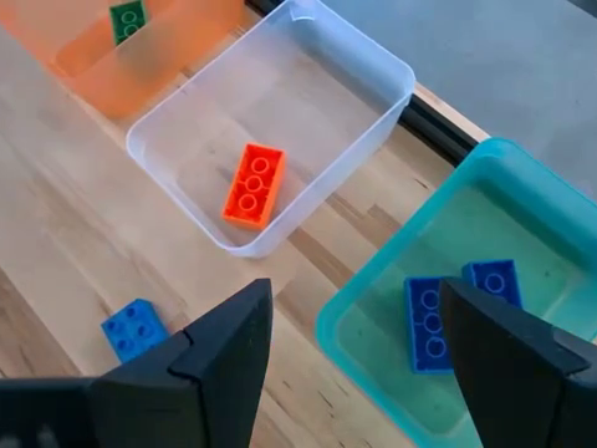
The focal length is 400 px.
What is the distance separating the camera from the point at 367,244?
1.047 feet

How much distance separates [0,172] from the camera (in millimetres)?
365

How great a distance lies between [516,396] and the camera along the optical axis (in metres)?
0.07

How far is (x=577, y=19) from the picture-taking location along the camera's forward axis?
4.498 ft

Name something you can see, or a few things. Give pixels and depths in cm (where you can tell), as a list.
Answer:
- translucent green tub [564, 249]: 29.5 cm
- clear tub [340, 75]

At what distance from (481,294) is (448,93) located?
4.605ft

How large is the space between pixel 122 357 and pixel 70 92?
0.829ft

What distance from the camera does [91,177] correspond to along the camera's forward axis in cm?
35.7

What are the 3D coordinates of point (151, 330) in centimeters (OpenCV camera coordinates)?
(-10.5, 7.6, 29.4)

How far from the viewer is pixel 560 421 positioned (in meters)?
0.06

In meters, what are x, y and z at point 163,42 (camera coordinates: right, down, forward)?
(-0.114, -0.154, 0.347)

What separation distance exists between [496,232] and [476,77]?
123.5 cm

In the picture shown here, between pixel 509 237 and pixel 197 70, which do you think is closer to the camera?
pixel 509 237

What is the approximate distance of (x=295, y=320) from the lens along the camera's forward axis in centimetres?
30.6

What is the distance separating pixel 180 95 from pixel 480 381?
29.2 cm

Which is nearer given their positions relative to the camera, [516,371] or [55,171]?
[516,371]

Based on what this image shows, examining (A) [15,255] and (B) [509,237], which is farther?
(A) [15,255]

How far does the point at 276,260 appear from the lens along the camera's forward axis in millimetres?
322
